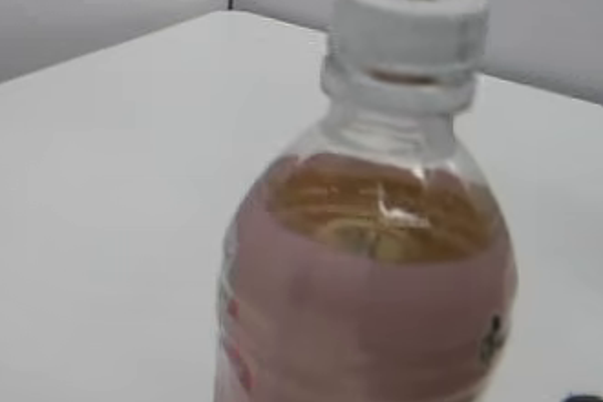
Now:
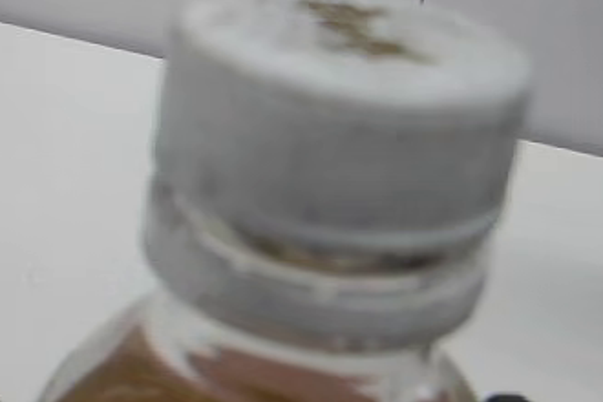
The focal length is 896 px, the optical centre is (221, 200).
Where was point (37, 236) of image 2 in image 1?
hidden
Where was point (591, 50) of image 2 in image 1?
out of view
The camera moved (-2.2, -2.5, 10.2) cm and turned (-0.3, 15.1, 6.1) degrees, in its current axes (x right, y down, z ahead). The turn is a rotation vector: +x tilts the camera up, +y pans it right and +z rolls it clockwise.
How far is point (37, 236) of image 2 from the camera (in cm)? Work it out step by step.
In image 1: hidden, so can't triangulate
Depth: about 46.0 cm
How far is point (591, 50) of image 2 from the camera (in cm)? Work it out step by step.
In image 1: out of view, so can't triangulate
Depth: about 61.9 cm
